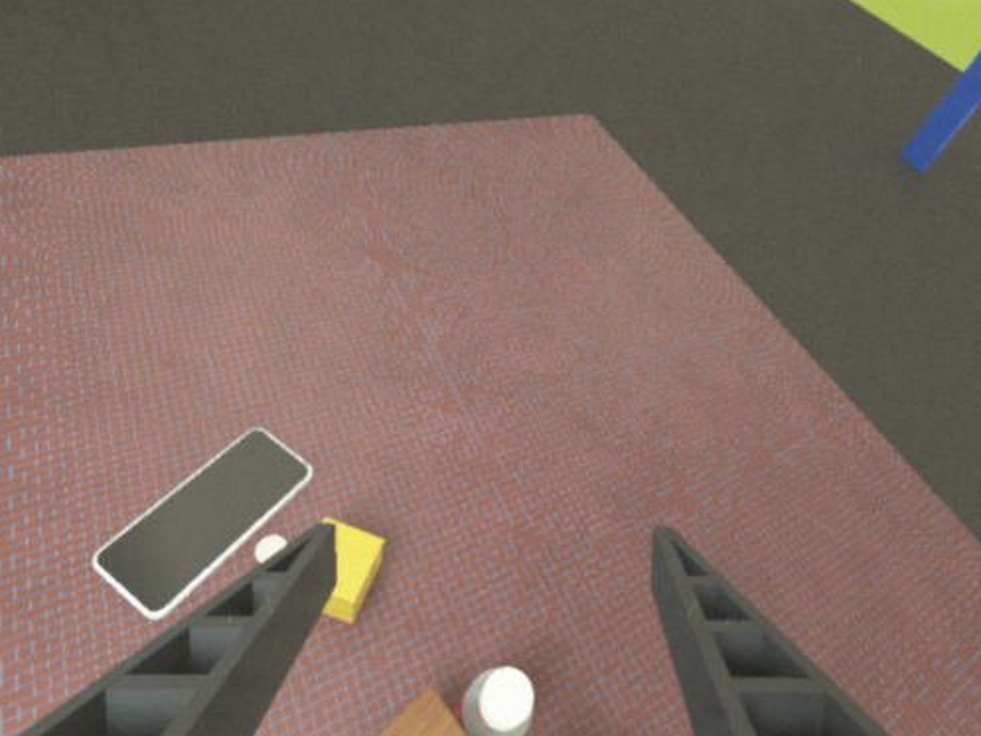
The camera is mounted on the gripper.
<question>How far forward along the gripper's pointing direction does the coin at x=269, y=547 sit relative to the gripper's fingertips? Report lengths in millimeters. Answer in JSON.</question>
<answer>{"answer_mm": 312}</answer>
<question>How far apart are the fingertips and pixel x=516, y=713? Report lengths in millimeters. Answer in JSON.</question>
<answer>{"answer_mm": 275}</answer>
<question>How far should you strafe to line up with the coin at x=269, y=547? Report lengths in millimeters. Answer in JSON. Positive means right.</question>
<answer>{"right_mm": -200}</answer>
<question>For alignment with the bottle at x=496, y=711, how much vertical motion in the tool frame does the gripper need? Report lengths in millimeters. Answer in JSON. Use signs: + is up.</question>
<answer>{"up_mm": -200}</answer>
<question>Distance-wise, which is closer to the fingertips: the phone at x=202, y=523 or the cube at x=354, y=571? Answer in JSON.</question>
<answer>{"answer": "cube"}</answer>
<question>Which direction, left or right, aligns the end effector with pixel x=608, y=620? Answer in JSON.</question>
<answer>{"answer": "right"}</answer>
